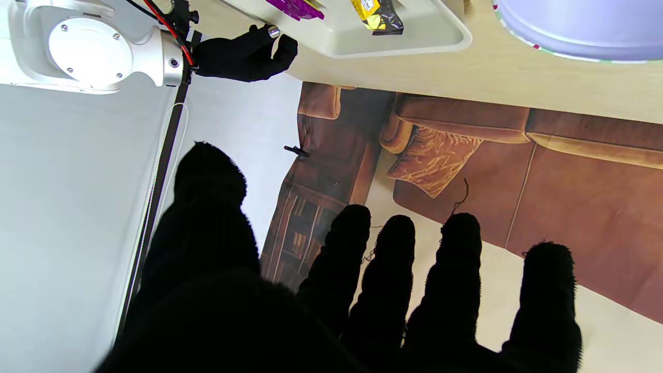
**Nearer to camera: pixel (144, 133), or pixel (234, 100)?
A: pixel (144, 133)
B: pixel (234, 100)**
A

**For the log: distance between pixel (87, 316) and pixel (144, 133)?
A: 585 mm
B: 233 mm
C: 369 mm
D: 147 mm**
A

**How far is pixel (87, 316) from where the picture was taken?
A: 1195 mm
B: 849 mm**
B

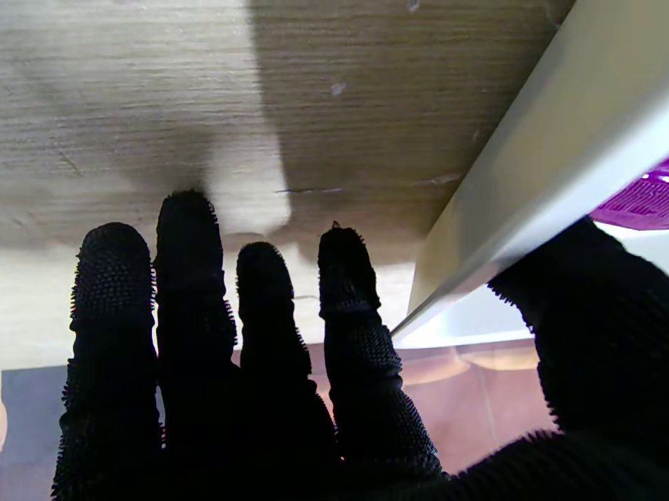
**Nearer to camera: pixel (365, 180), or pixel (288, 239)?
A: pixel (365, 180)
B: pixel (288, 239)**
A

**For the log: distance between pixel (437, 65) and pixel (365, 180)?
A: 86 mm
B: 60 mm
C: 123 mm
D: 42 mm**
D

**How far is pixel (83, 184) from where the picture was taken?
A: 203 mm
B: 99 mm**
B

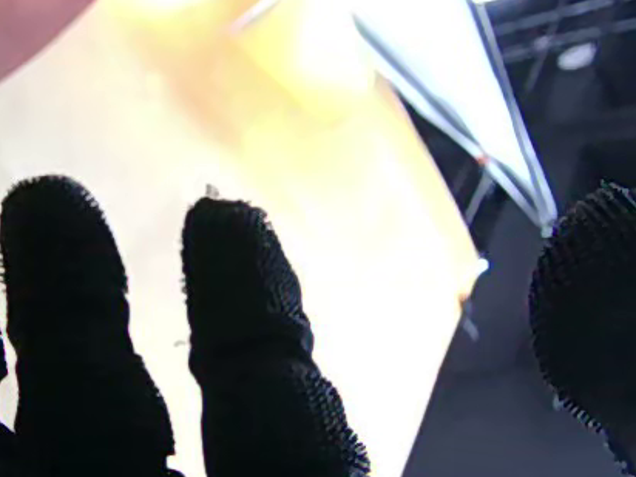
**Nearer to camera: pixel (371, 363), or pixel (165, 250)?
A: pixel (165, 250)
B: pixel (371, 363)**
A

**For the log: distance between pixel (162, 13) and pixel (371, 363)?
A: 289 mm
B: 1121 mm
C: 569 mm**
C

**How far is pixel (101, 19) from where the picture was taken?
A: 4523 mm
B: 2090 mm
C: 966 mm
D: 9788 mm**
C

